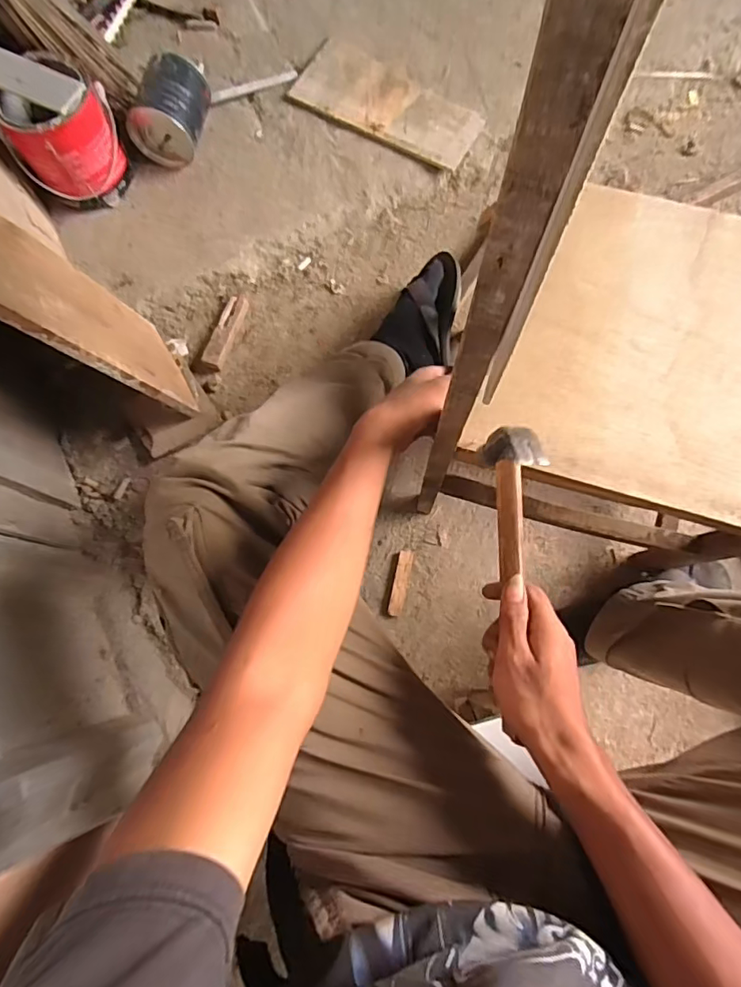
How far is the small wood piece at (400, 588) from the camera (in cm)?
79.2
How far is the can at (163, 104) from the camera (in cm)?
89.5
